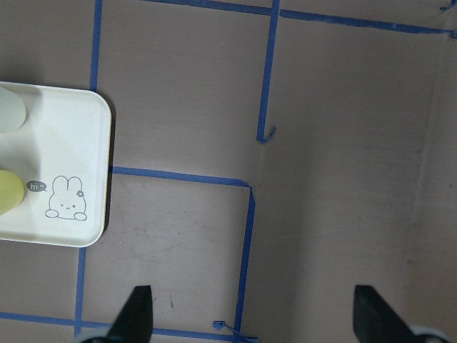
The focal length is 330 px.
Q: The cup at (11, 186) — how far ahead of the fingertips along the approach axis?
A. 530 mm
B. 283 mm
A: B
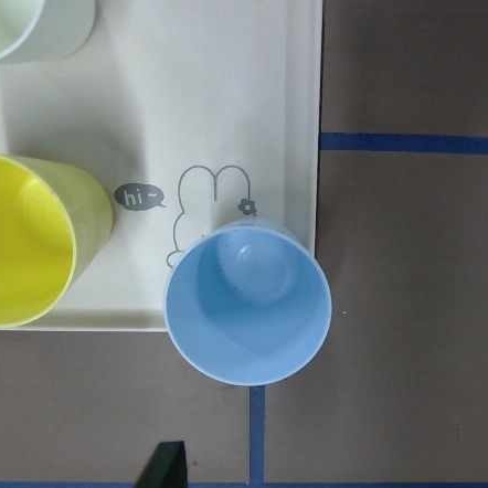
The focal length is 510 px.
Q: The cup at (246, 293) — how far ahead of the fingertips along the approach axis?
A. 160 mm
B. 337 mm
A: A
